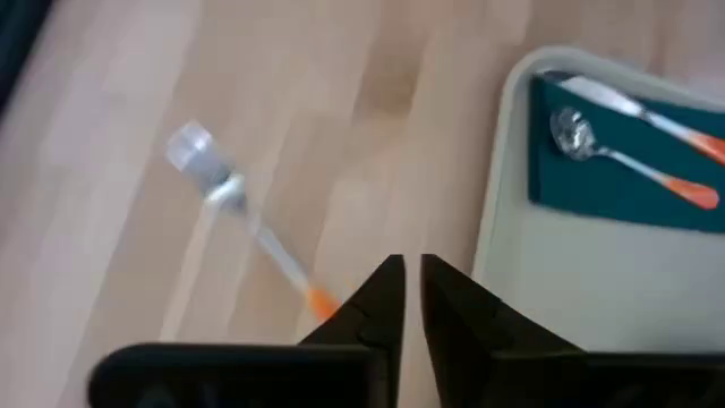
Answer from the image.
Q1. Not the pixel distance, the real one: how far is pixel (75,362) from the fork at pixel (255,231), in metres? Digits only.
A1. 0.149

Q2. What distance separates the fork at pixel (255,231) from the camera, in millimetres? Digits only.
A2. 286

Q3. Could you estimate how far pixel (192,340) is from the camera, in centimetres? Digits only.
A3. 26.7

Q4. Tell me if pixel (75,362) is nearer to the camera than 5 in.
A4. No

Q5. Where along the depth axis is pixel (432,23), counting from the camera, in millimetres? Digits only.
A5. 343

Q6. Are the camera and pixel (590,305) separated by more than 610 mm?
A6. No

